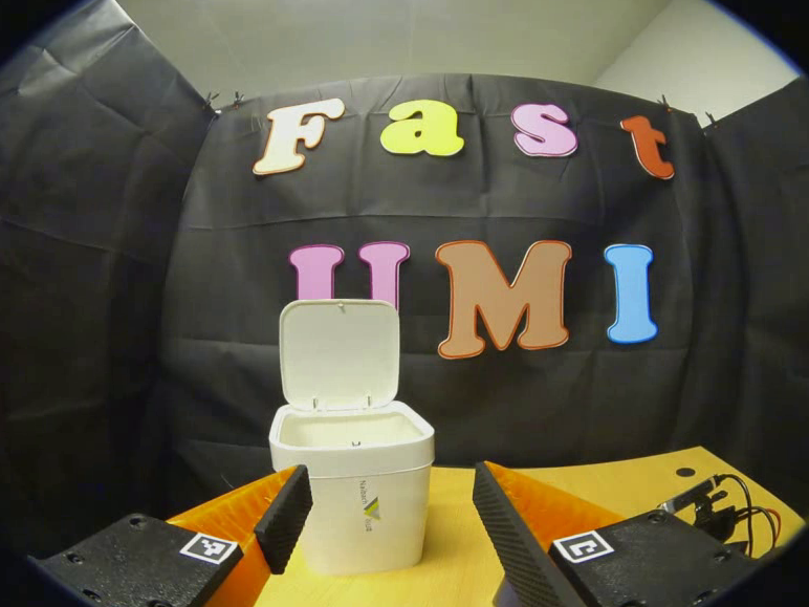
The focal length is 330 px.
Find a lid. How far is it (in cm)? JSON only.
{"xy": [337, 331], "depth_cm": 50.2}
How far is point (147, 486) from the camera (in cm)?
60.9
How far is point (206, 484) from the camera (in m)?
0.781
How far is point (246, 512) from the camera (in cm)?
9.1
